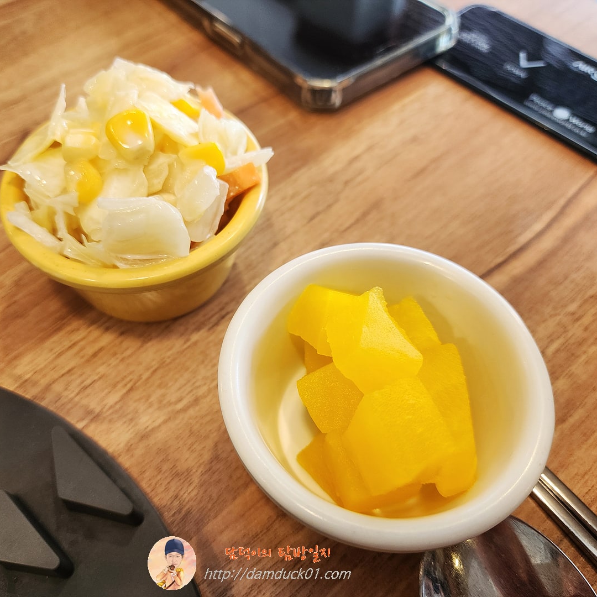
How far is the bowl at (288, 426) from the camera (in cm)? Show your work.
Edge pixels: (218, 397), (553, 397)
Actual size ≈ 7.7 cm
Size in pixels = 553 - 218 = 335 px
Focal length ≈ 530 px
Distance from the camera = focal length × actual size / size in pixels = 530 × 7.7 / 335 = 12.2 cm
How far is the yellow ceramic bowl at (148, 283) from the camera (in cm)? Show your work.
Edge pixels: (0, 209), (265, 204)
Actual size ≈ 7.5 cm
Size in pixels = √((265 - 0)² + (209 - 204)²) = 265 px
Distance from the camera = focal length × actual size / size in pixels = 530 × 7.5 / 265 = 15.0 cm
